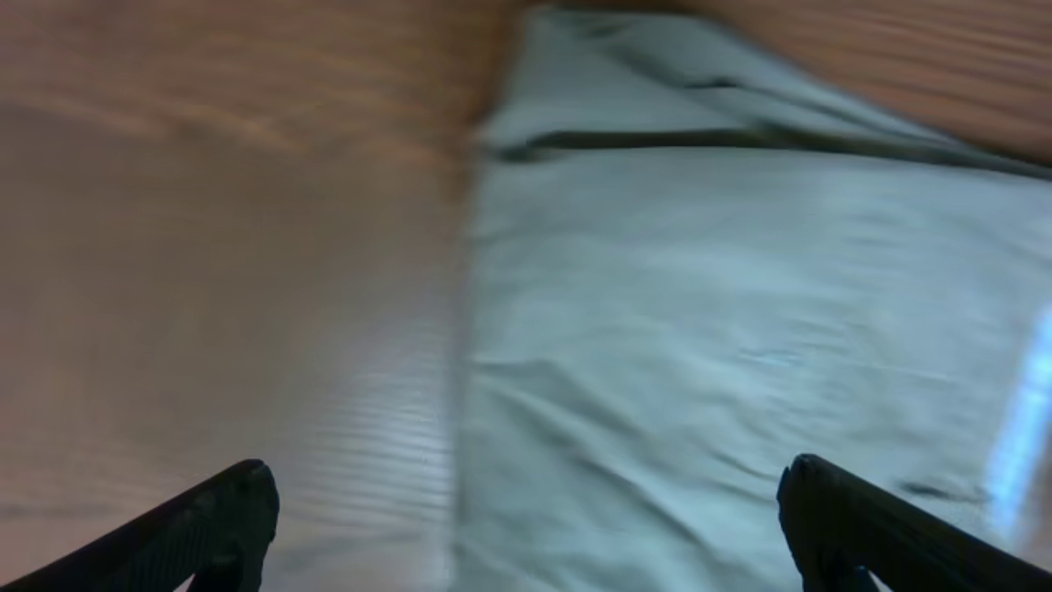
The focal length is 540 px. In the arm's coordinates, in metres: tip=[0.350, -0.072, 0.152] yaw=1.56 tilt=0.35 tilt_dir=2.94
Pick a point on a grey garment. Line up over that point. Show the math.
Grey garment: pixel (753, 305)
Where the gripper would land: (504, 330)
Offset right in the picture ≈ 0.121 m
Offset up in the picture ≈ 0.012 m
Picture right, in the arm's axes = (cos(yaw), sin(yaw)) = (cos(1.56), sin(1.56)) = (0.011, 1.000)
Picture up, in the arm's axes = (-sin(yaw), cos(yaw)) = (-1.000, 0.011)
Move = offset right × picture right + offset up × picture up = 0.121 × (0.011, 1.000) + 0.012 × (-1.000, 0.011) = (-0.011, 0.121) m
Goal = tip + move = (0.350, -0.072) + (-0.011, 0.121) = (0.339, 0.049) m
Length of the move = √((-0.011)² + 0.121²) = 0.121 m
Lined up to begin with (within 0.02 m)? 0.121 ≥ 0.02, so no
